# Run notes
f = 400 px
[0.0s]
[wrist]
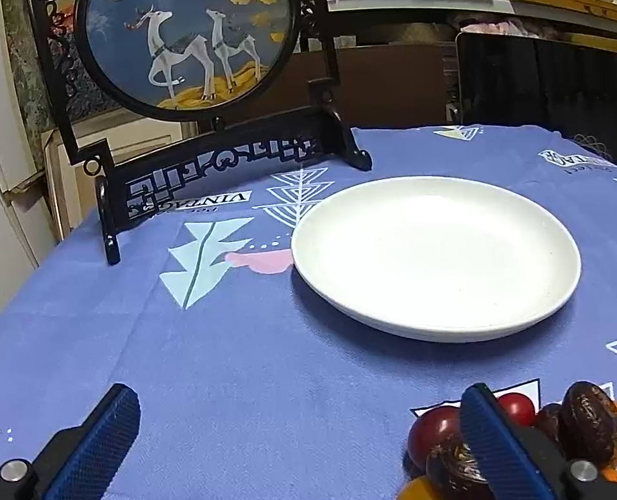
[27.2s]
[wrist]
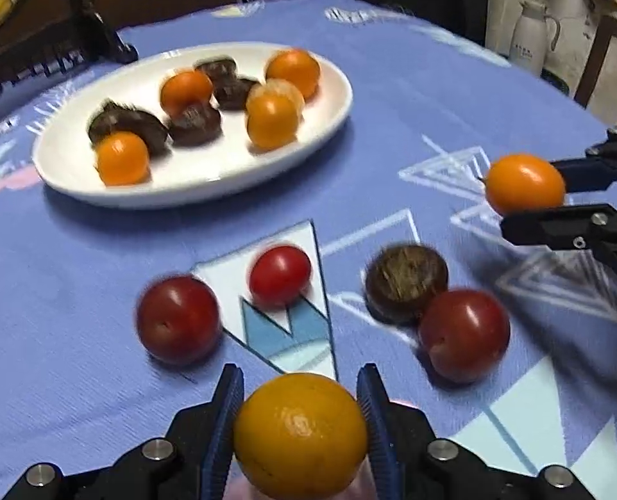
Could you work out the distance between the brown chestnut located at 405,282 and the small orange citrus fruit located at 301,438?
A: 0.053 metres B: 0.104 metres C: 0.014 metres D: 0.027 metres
B: 0.104 metres
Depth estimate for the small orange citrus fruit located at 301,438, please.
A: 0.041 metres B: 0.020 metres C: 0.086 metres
C: 0.086 metres
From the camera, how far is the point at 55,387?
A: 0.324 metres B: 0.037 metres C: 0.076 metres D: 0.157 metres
D: 0.157 metres
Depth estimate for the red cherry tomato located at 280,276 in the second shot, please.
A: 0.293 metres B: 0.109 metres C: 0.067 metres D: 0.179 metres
D: 0.179 metres
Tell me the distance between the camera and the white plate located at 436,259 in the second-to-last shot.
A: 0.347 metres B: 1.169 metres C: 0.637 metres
A: 0.347 metres
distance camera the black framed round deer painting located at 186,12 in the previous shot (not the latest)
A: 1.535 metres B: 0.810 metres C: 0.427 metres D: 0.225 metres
C: 0.427 metres
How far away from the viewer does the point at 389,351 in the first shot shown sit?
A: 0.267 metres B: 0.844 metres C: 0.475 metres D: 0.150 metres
A: 0.267 metres
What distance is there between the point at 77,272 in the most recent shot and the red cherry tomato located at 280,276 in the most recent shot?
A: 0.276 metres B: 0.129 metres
B: 0.129 metres
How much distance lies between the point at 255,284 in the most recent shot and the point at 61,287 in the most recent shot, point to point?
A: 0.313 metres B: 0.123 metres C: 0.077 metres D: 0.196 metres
B: 0.123 metres
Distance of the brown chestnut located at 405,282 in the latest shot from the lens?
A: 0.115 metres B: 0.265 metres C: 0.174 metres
C: 0.174 metres
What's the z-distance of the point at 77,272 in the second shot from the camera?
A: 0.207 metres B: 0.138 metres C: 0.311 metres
A: 0.207 metres
